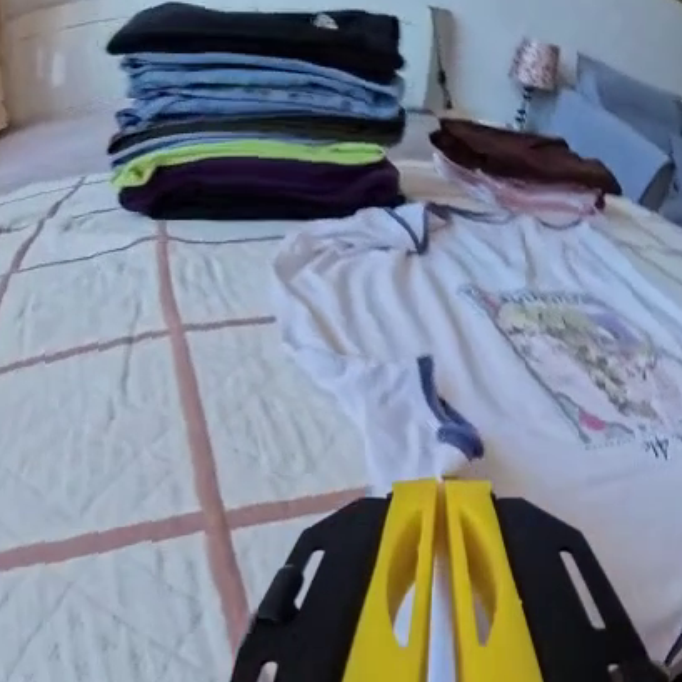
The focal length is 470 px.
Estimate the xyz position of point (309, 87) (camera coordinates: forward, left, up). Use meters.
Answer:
(0.608, 0.052, 0.344)

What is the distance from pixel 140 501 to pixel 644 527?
321mm

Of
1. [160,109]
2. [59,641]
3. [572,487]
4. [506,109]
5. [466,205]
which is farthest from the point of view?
[506,109]

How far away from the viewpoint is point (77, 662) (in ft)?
0.550

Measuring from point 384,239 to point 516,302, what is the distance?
0.568 ft

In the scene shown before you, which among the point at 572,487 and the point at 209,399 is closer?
the point at 572,487

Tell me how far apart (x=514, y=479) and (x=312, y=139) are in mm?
566

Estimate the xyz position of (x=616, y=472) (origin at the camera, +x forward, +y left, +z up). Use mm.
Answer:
(286, -197, -85)

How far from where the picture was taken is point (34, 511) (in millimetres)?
234

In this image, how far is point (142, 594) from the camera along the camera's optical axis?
199 mm

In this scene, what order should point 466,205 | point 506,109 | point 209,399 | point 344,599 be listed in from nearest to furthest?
point 344,599, point 209,399, point 466,205, point 506,109

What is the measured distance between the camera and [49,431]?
0.963ft

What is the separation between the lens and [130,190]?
63.2 centimetres

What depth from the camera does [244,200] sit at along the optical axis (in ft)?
2.160

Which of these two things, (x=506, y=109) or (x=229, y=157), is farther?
(x=506, y=109)

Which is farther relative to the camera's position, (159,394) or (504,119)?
(504,119)

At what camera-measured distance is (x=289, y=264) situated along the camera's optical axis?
1.711 ft

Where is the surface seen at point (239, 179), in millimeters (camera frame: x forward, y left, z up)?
(652, 143, 229)

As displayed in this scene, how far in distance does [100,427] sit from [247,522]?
5.24 inches

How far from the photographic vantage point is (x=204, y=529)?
232 mm

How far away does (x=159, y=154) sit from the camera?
2.031 feet

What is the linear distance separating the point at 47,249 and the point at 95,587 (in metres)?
0.516

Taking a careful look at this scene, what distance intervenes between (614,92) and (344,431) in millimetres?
2988
